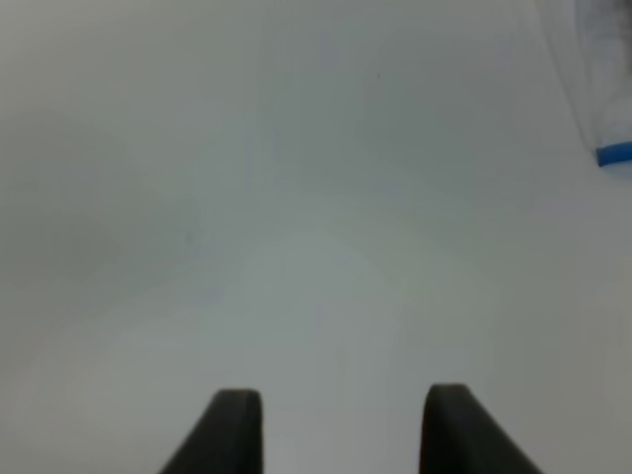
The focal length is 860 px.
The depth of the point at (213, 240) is 380 mm.
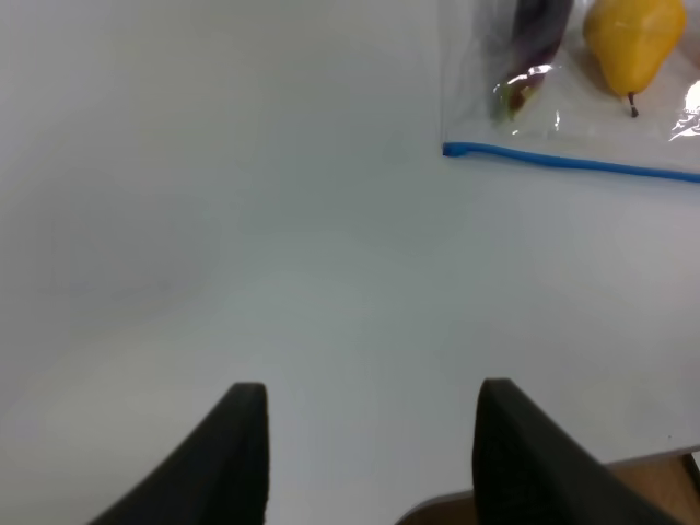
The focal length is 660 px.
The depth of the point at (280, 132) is 444 mm.
